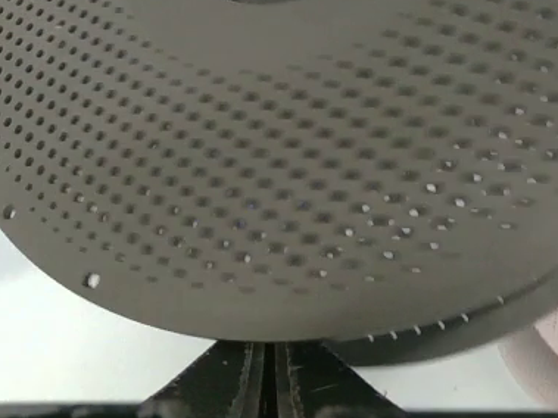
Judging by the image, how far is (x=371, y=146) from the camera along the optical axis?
0.111m

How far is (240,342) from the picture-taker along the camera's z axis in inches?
4.16

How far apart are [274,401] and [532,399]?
481 millimetres

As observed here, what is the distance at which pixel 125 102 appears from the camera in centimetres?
13.4

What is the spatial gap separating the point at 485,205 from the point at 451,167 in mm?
10

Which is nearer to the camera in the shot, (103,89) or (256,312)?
(256,312)

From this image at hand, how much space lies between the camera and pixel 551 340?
1.543ft

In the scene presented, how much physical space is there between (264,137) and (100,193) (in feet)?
0.127

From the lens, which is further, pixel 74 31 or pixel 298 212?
pixel 74 31

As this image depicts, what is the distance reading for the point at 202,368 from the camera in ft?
0.309

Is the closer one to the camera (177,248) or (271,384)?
(271,384)

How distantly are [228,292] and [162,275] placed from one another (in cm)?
1.5

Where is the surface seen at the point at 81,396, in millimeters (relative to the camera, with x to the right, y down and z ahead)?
(-164, 156, 469)

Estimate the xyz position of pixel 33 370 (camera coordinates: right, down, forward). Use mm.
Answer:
(-211, 138, 482)

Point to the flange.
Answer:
[311, 133]

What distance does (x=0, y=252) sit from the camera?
575 millimetres

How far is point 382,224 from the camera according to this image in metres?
0.107

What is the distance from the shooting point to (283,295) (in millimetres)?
106
